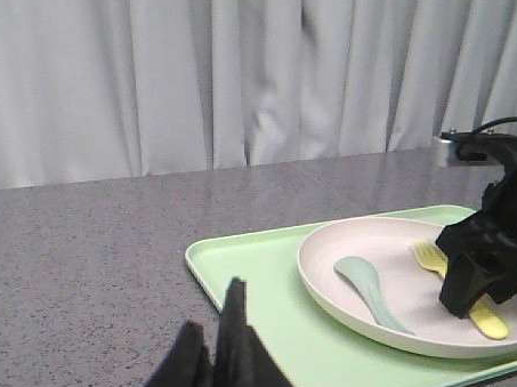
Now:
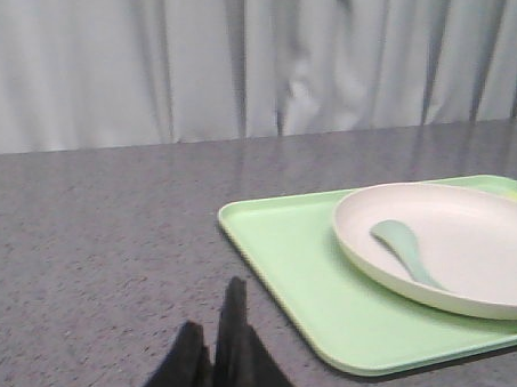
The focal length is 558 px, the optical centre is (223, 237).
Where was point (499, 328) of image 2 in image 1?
[455, 367]
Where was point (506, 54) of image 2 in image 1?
[464, 81]
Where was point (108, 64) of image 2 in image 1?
[74, 101]
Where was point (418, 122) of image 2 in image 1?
[382, 149]
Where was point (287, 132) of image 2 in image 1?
[254, 163]
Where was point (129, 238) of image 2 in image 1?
[95, 281]
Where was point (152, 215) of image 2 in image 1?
[119, 255]
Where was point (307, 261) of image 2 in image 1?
[272, 302]
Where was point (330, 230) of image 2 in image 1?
[294, 267]
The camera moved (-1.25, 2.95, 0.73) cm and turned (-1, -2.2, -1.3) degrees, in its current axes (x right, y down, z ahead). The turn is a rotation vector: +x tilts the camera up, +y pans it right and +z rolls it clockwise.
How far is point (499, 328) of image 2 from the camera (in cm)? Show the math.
Match in image 1: (455, 367)
Lens distortion: small
Without the rotation = (455, 367) rotated by (1, 2.2, 1.3) degrees = (477, 364)
Disparity in y = 364 - 328 = 36 px
Pixels from centre = 364 - 237 = 127 px
Depth = (focal length · move down - pixels from centre · move ahead) / disparity = (558 · 2.95 - 127 · 0.73) / 36 = (1646.1 - 92.71) / 36 = 1553.39 / 36 = 43.1 cm
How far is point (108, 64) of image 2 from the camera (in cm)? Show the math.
Match in image 1: (74, 101)
Lens distortion: small
Without the rotation = (74, 101) rotated by (1, 2.2, 1.3) degrees = (99, 89)
Disparity in y = 89 - 64 = 25 px
Pixels from centre = 89 - 237 = -148 px
Depth = (focal length · move down - pixels from centre · move ahead) / disparity = (558 · 2.95 - (-148) · 0.73) / 25 = (1646.1 - (-108.04)) / 25 = 1754.14 / 25 = 70.2 cm
